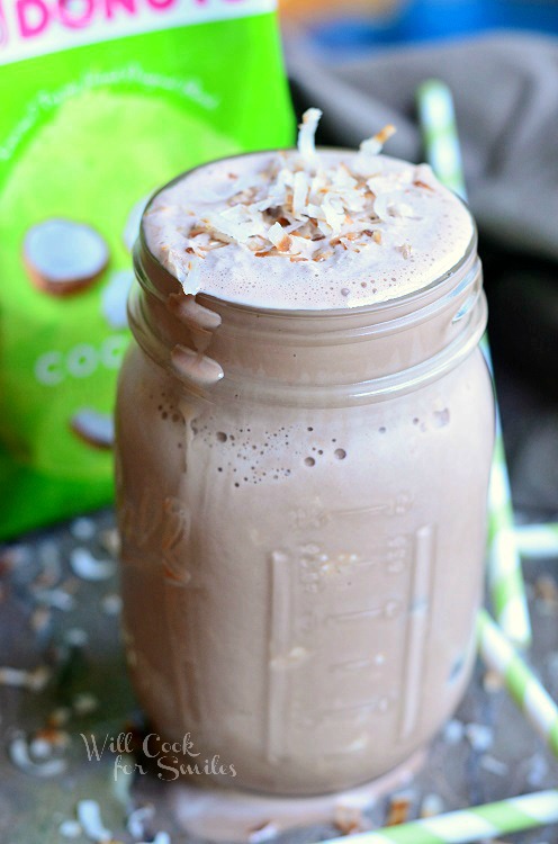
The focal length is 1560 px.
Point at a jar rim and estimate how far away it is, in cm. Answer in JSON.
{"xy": [312, 312], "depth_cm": 30.6}
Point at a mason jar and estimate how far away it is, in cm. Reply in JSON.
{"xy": [302, 527], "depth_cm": 33.1}
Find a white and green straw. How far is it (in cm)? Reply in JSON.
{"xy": [498, 479], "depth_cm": 43.0}
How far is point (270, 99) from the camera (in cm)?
45.3
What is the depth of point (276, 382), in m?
0.32
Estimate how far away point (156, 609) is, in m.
0.36
